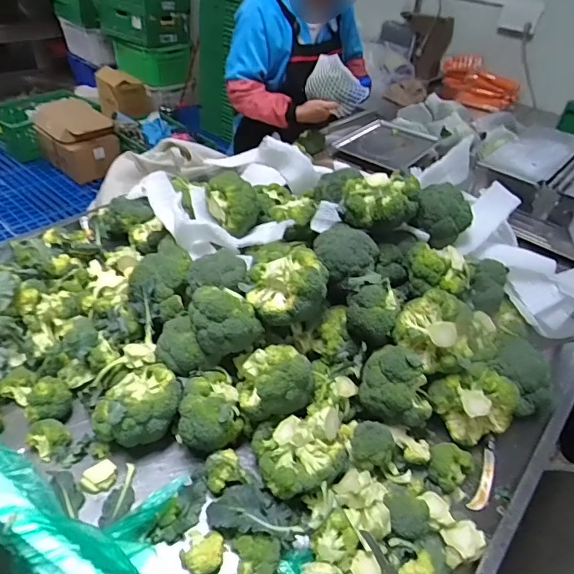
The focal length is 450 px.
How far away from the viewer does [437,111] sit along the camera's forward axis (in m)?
2.003

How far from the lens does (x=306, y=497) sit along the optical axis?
2.128 feet

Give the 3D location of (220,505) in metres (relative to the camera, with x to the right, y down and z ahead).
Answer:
(-0.093, 0.307, 0.634)

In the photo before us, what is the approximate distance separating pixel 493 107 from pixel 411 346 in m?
2.132

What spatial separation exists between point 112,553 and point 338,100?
4.793 ft

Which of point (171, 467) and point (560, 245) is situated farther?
point (560, 245)

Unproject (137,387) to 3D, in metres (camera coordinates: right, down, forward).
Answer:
(-0.235, 0.158, 0.706)

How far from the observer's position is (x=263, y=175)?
142.2 centimetres

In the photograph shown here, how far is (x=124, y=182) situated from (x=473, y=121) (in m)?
1.562

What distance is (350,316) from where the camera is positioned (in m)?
0.796

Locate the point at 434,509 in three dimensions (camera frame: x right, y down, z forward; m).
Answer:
(0.217, 0.327, 0.662)

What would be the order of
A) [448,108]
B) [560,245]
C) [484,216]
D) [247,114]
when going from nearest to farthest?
[484,216], [560,245], [247,114], [448,108]

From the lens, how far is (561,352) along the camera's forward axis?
1.011m

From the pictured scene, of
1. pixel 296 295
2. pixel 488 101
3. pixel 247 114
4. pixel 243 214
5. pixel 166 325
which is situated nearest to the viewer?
pixel 296 295

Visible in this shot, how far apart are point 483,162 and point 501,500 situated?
1067 mm

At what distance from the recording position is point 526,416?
0.824 meters

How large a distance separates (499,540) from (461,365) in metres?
0.250

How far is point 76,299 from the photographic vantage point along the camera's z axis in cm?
87.9

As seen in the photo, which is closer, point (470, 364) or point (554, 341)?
point (470, 364)

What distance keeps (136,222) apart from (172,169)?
2.677 feet

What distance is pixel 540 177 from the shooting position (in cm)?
128.0

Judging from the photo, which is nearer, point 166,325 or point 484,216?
point 166,325

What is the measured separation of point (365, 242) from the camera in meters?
0.848
